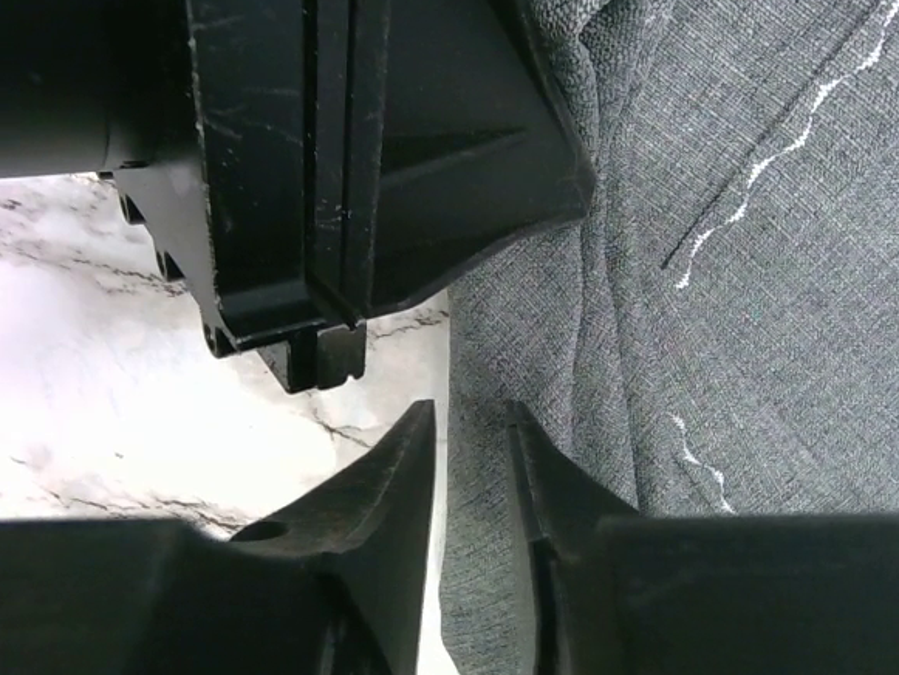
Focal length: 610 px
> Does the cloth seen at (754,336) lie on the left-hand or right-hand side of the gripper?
right
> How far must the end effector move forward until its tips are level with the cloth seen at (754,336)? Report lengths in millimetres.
35 mm
